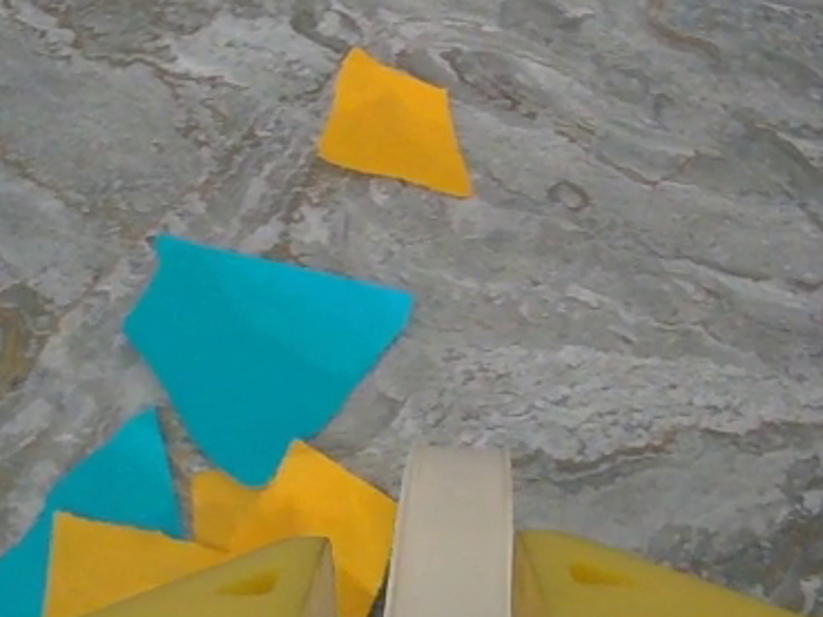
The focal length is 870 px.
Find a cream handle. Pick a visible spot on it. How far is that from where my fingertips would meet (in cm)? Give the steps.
Where the fingertips would meet: at (423, 575), depth ≈ 9.3 cm
Cream handle: at (453, 544), depth ≈ 8.5 cm
Forward = object depth − fingertip depth = 8.5 − 9.3 = -0.8 cm
Right of the fingertips ≈ 0.3 cm
Down from the fingertips ≈ -0.6 cm
Distance = √(forward² + right² + down²) = √((-0.8)² + 0.3² + (-0.6)²) = 1.0 cm
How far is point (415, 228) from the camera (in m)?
0.280
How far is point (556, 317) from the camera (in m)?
0.274
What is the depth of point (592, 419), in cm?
26.1
